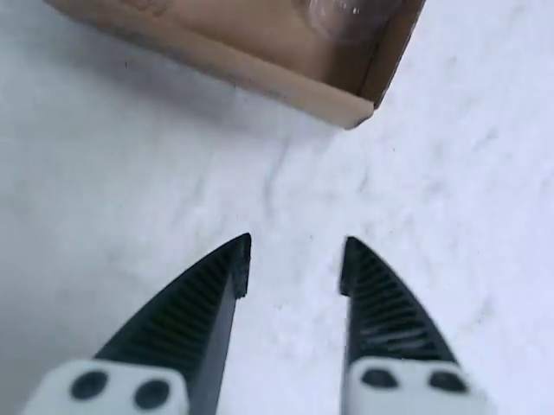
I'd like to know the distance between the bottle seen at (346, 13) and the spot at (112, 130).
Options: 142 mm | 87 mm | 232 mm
142 mm
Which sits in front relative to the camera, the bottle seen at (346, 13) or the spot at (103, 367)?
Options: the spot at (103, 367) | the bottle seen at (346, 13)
the spot at (103, 367)
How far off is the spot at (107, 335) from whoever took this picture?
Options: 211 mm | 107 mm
211 mm
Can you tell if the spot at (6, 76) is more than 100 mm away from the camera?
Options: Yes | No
Yes
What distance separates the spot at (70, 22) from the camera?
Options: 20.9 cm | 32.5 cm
20.9 cm
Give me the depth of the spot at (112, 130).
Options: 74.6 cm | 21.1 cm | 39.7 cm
21.1 cm
